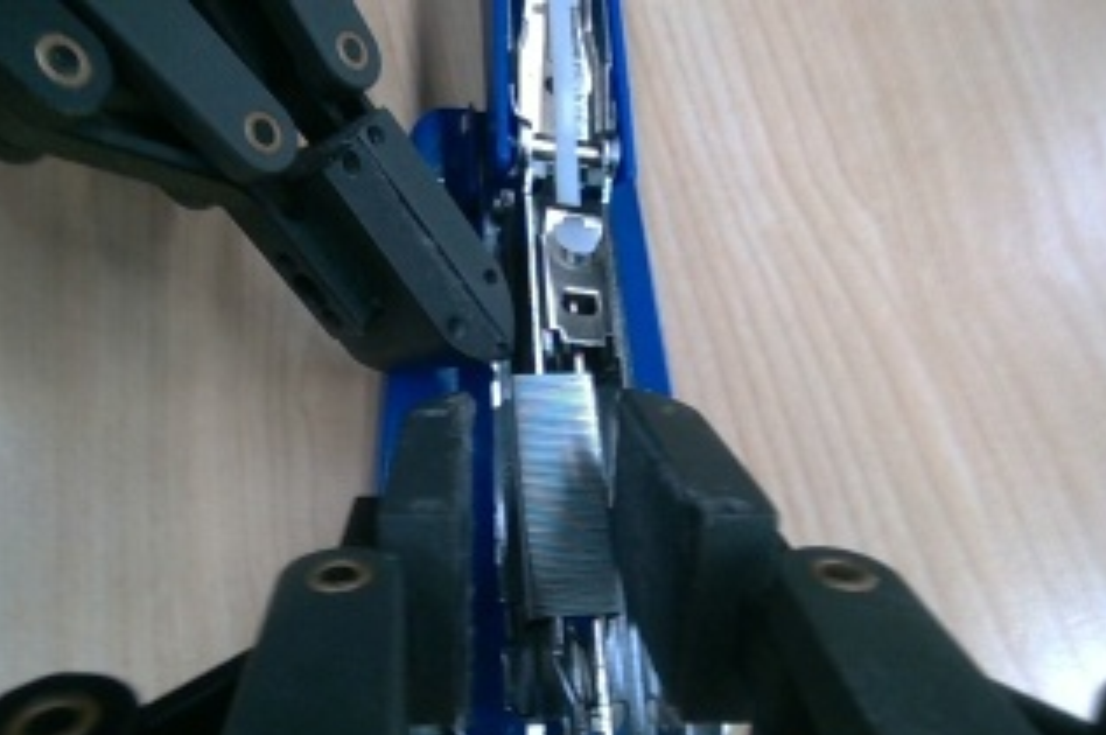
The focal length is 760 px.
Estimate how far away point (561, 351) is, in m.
0.117
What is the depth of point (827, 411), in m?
0.165
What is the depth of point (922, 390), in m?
0.173
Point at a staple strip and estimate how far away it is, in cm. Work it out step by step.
Location: (561, 502)
Opposite edges: (541, 376), (572, 615)
Size in the image = √((572 − 541)² + (615 − 376)²) = 241 px
Actual size ≈ 3.1 cm
Depth = focal length × actual size / size in the image = 760 × 3.1 / 241 = 9.8 cm
